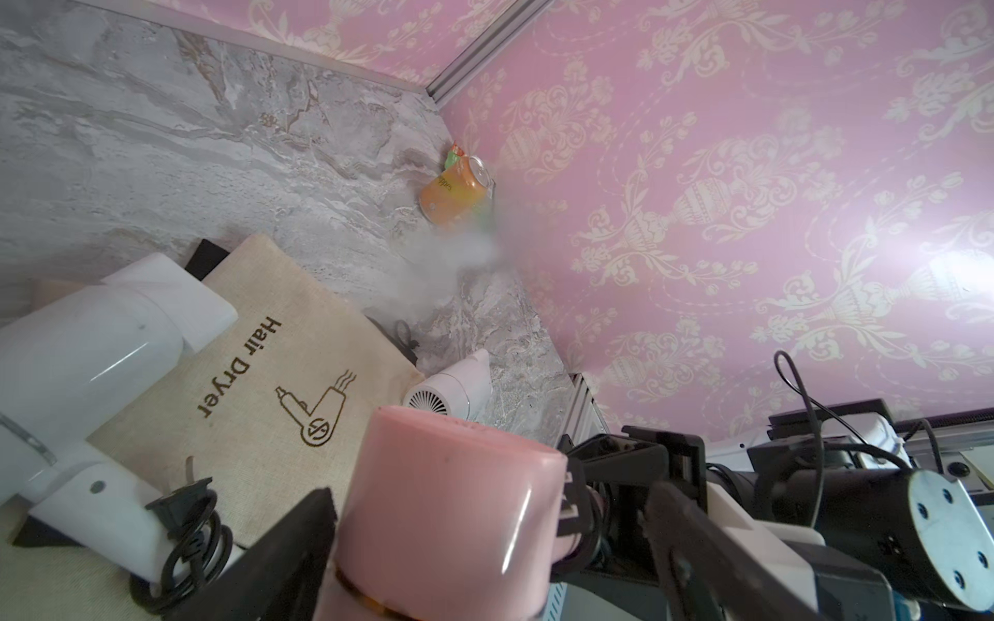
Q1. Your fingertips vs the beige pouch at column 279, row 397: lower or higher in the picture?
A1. Lower

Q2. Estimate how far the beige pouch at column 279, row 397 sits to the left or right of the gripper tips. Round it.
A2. Left 19 cm

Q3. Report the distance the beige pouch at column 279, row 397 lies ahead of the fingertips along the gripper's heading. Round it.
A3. 18 cm

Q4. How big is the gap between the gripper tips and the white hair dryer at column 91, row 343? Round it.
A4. 24 cm

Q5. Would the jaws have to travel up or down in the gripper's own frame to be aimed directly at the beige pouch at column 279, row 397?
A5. Down

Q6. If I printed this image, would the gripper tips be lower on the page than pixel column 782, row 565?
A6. No

